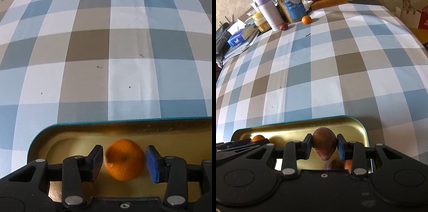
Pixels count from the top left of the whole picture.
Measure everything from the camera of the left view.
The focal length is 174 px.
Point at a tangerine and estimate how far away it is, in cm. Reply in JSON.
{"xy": [124, 159], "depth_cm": 15.7}
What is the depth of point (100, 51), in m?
0.241
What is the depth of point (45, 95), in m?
0.215
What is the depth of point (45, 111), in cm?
20.7
